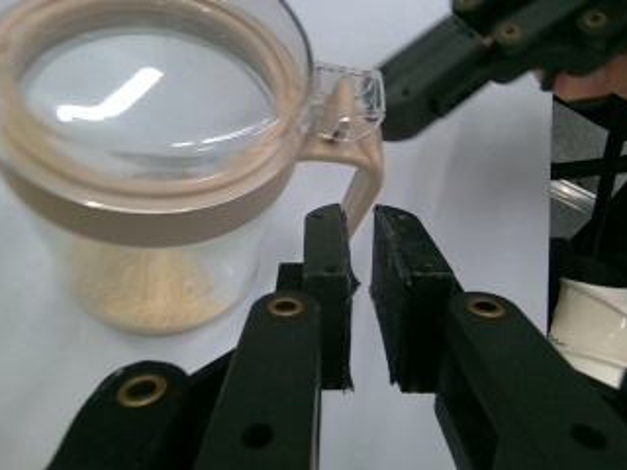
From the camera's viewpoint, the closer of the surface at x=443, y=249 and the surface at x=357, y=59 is the surface at x=443, y=249.
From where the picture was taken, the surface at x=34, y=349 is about fifteen centimetres away.
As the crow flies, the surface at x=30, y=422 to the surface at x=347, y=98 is fifteen centimetres.
